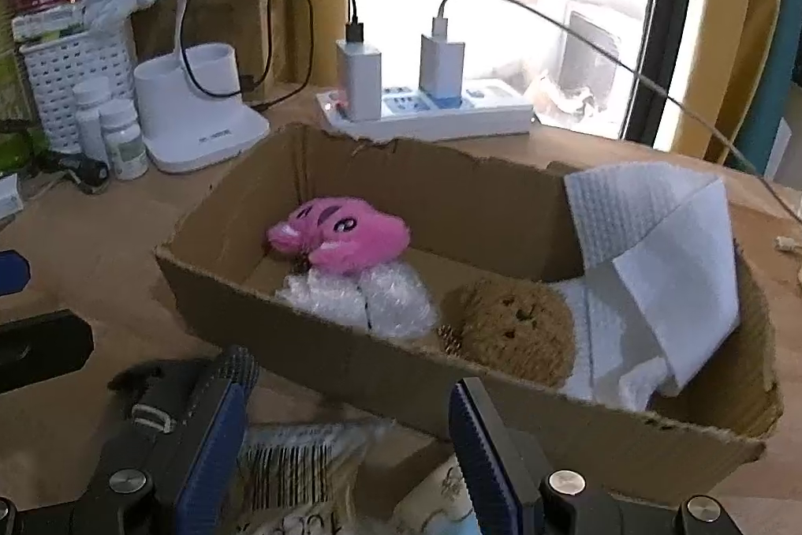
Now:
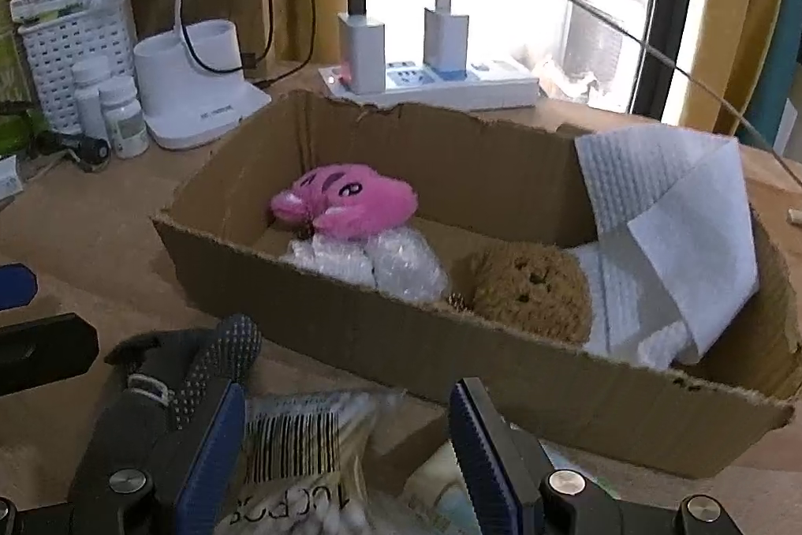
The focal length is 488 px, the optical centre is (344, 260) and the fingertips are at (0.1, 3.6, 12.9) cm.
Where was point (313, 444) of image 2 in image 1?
[307, 474]
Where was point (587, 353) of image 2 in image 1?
[565, 394]
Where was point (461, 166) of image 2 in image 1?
[453, 201]
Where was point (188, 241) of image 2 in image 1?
[189, 278]
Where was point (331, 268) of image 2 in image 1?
[326, 305]
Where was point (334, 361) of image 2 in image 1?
[328, 390]
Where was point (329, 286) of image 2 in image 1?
[322, 327]
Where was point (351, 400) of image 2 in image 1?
[343, 431]
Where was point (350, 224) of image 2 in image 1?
[344, 259]
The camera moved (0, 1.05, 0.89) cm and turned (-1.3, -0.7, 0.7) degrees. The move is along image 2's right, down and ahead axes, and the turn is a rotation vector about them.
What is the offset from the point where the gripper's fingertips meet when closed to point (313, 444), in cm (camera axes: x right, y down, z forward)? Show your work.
In image 1: (307, 474)
Lens distortion: too large to triangulate
Depth by eye ≈ 13.7 cm
Right of the camera ≈ -0.9 cm
Down from the camera ≈ 5.4 cm
From the fingertips = (right, down, depth) − fingertips = (-0.9, 5.4, 13.7) − (0.1, 3.6, 12.9) = (-1.0, 1.8, 0.8) cm
Between the fingers? no
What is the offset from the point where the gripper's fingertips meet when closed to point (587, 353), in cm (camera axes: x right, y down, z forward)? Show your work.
In image 1: (565, 394)
Lens distortion: too large to triangulate
Depth by eye ≈ 12.5 cm
Right of the camera ≈ 6.9 cm
Down from the camera ≈ 2.6 cm
From the fingertips = (right, down, depth) − fingertips = (6.9, 2.6, 12.5) − (0.1, 3.6, 12.9) = (6.8, -1.0, -0.4) cm
Between the fingers? no
